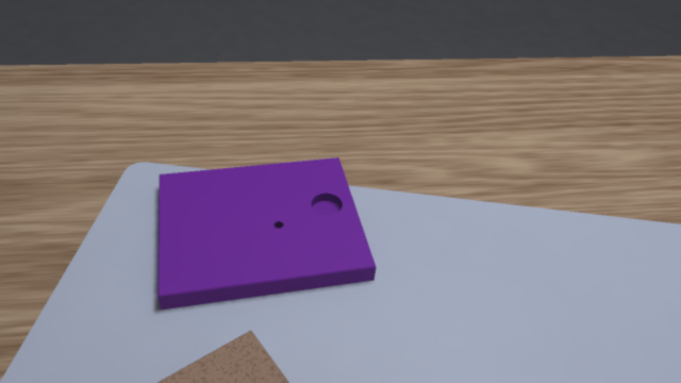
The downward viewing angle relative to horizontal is 43°.
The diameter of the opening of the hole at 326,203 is 1.4 centimeters.
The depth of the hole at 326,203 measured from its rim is 0.5 centimeters.
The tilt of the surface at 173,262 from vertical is 90°.
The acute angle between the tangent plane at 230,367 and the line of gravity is 90°.
